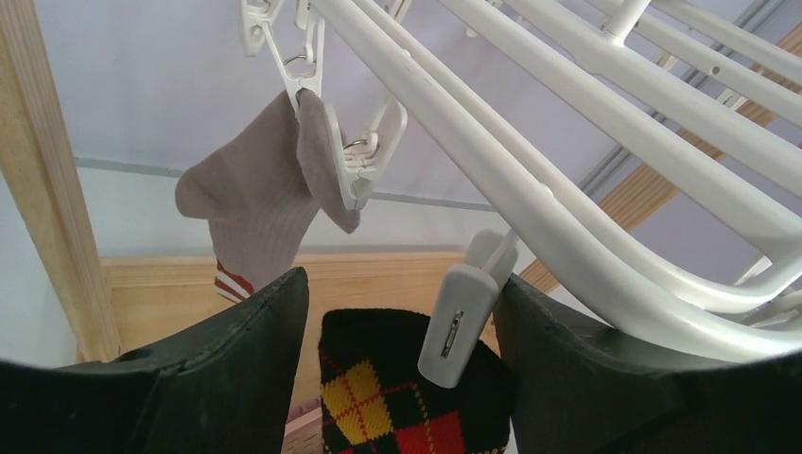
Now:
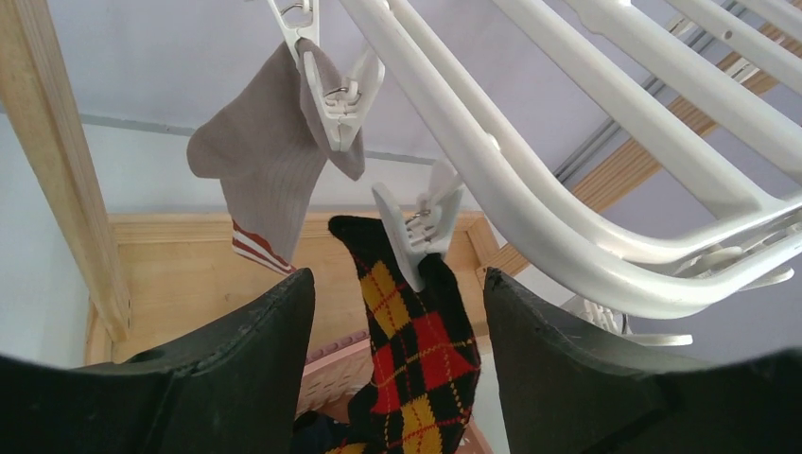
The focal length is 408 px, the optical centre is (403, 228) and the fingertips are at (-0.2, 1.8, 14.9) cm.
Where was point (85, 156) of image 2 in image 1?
[78, 200]
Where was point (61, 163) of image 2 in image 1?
[50, 207]
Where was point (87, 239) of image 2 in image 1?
[75, 285]
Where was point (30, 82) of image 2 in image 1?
[22, 128]
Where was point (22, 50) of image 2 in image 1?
[14, 97]
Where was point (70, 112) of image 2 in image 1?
[64, 157]
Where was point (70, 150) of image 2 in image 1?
[61, 195]
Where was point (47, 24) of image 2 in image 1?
[44, 71]
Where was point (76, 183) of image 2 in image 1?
[65, 226]
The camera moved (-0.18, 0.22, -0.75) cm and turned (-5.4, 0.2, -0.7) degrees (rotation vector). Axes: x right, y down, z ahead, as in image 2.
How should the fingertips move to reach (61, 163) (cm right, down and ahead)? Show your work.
Same point in image 1: (50, 207)
Lens distortion: small
With the camera's turn undone = (50, 207) rotated by (5.4, -0.2, 0.7) degrees = (45, 164)
Shift in x = 45 − 61 = -16 px
Pixels from centre = 45 − 403 = -358 px
Depth = (focal length × move right − pixels from centre × move ahead) ÷ shift = (408 × (-0.18) − (-358) × (-0.75)) ÷ (-16) = (-73.44 − 268.5) ÷ (-16) = -341.94 ÷ (-16) = 21.4 cm
Right of the camera ≈ -18.2 cm
Down from the camera ≈ -3.5 cm
From the fingertips = (right, down, depth) − fingertips = (-18.2, -3.5, 21.4) − (-0.2, 1.8, 14.9) = (-18.0, -5.3, 6.5) cm
Would the fingertips close on that exact spot? no
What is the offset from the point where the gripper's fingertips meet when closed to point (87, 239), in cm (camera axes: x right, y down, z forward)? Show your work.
Same point in image 1: (75, 285)
Lens distortion: small
With the camera's turn undone = (75, 285) rotated by (5.4, -0.2, 0.7) degrees = (75, 242)
Shift in x = 75 − 87 = -12 px
Pixels from centre = 75 − 403 = -328 px
Depth = (focal length × move right − pixels from centre × move ahead) ÷ shift = (408 × (-0.18) − (-328) × (-0.75)) ÷ (-12) = (-73.44 − 246) ÷ (-12) = -319.44 ÷ (-12) = 26.6 cm
Right of the camera ≈ -20.9 cm
Down from the camera ≈ 0.8 cm
From the fingertips = (right, down, depth) − fingertips = (-20.9, 0.8, 26.6) − (-0.2, 1.8, 14.9) = (-20.7, -1.0, 11.7) cm
Would the fingertips close on that exact spot? no
